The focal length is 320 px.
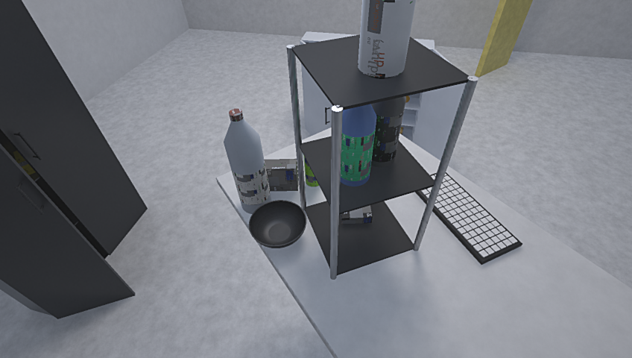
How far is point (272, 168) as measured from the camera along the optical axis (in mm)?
914

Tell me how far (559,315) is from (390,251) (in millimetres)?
374

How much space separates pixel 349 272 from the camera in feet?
2.559

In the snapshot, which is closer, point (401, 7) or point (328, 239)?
point (401, 7)

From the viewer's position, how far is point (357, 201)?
0.629m

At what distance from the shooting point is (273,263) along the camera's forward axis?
0.808m

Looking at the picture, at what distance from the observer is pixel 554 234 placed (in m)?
1.913

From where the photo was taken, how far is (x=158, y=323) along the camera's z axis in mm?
1603

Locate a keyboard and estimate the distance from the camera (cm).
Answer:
[470,221], 85.8 cm

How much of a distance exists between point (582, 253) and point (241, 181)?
2.007 meters

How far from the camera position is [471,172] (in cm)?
230.6

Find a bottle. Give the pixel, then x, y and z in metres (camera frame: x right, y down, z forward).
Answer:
(357,145), at (0.075, -0.061, 0.583)

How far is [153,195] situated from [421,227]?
2016 mm

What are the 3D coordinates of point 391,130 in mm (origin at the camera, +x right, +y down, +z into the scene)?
(148, -94, 631)

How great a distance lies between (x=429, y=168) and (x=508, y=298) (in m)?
0.440

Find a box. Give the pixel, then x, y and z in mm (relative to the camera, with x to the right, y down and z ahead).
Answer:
[282,174], at (-98, -12, 930)

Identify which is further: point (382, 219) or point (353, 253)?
point (382, 219)

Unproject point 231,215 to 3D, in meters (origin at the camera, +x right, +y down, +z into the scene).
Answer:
(-0.547, 0.234, 2.085)

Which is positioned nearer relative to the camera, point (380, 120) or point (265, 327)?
point (380, 120)

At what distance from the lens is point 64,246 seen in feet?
4.393
